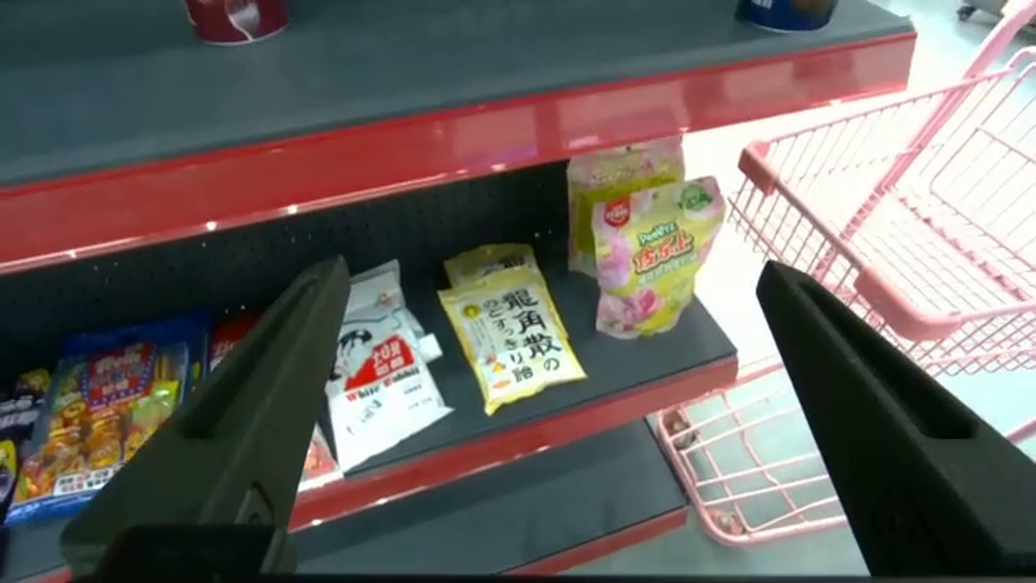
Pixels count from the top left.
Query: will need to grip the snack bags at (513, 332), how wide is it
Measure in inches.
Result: 5.1
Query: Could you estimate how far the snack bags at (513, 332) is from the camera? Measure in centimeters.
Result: 67.6
